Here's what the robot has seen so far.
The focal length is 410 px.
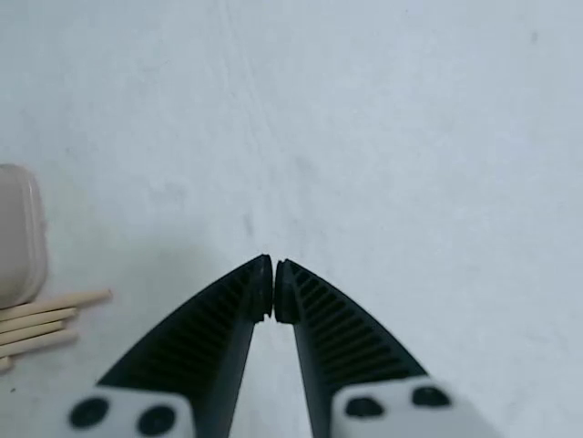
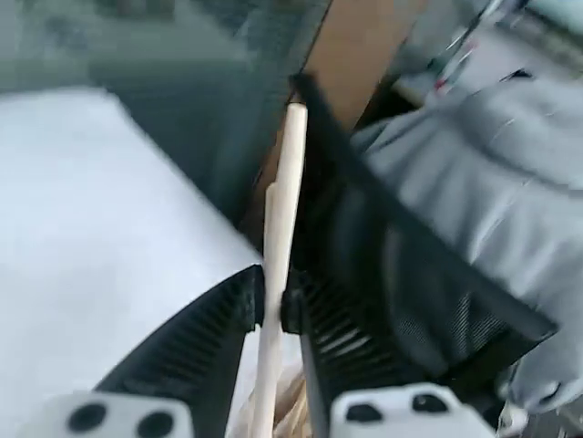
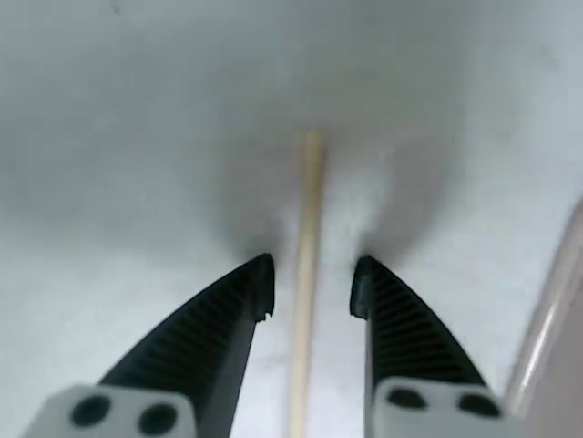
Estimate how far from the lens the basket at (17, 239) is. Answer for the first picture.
The camera sees the basket at (17, 239) at a depth of 195 mm.
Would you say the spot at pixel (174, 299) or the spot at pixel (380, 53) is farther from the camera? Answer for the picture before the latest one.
Given the spot at pixel (174, 299) and the spot at pixel (380, 53), the farther one from the lens is the spot at pixel (380, 53).
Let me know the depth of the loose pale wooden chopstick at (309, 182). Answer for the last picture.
Looking through the camera, the loose pale wooden chopstick at (309, 182) is about 128 mm away.
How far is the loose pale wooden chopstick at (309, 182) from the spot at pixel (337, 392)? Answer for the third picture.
From the loose pale wooden chopstick at (309, 182) to the spot at pixel (337, 392) it is 88 mm.
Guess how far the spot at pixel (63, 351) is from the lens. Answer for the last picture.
In camera coordinates, the spot at pixel (63, 351) has a depth of 149 mm.
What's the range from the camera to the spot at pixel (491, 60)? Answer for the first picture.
The range from the camera to the spot at pixel (491, 60) is 209 mm.
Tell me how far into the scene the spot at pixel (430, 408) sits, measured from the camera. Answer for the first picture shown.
The distance between the lens and the spot at pixel (430, 408) is 75 mm.
